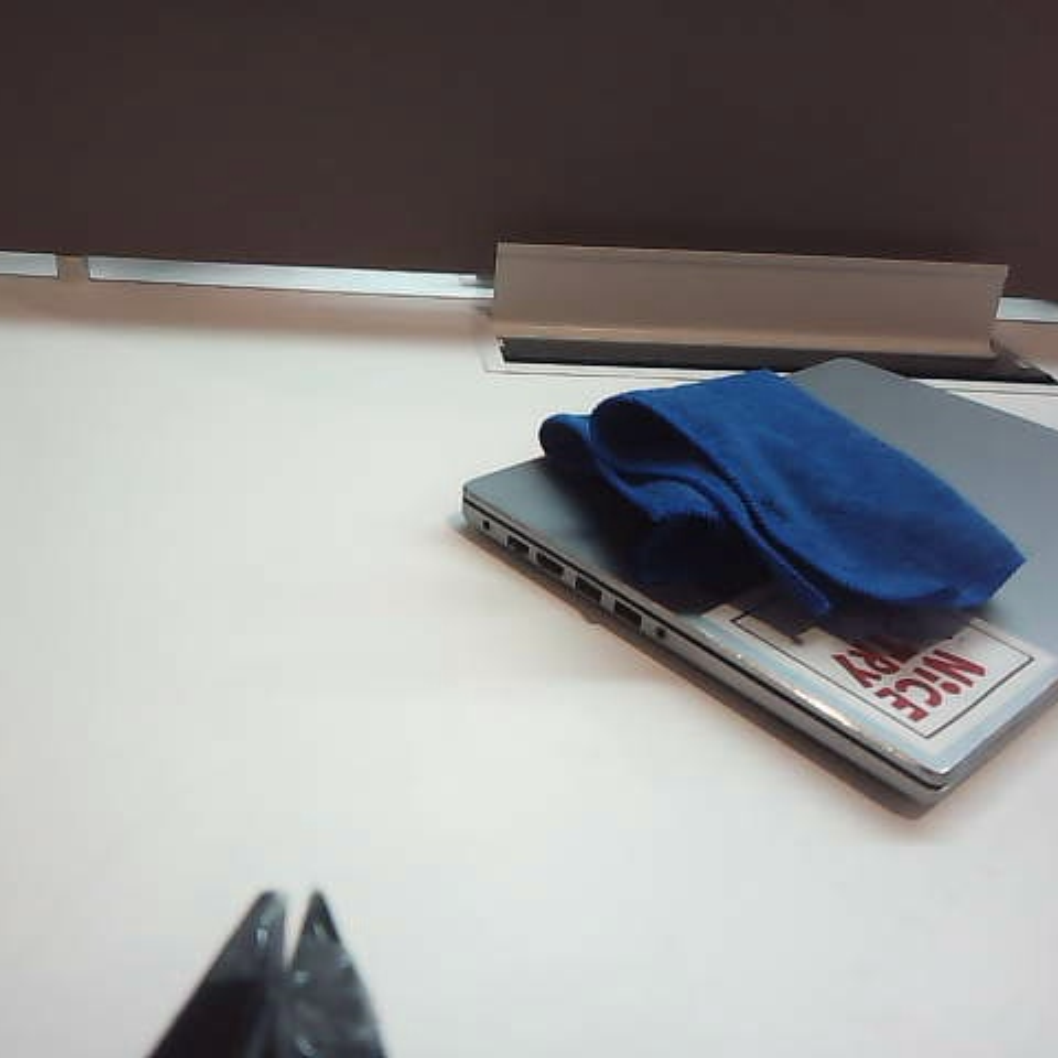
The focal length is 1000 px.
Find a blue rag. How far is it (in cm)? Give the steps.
Location: (735, 463)
Opposite edges: (542, 445), (1002, 535)
Span in pixels = sqrt((1002 - 542)**2 + (535 - 445)**2) = 469 px
True span ~ 18.8 cm
Depth = focal length * true span / span in pixels = 1000 * 18.8 / 469 = 40.1 cm
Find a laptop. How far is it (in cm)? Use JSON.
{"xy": [911, 695], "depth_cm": 33.9}
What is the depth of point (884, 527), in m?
0.39
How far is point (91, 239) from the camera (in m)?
0.74
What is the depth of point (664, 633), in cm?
37.9
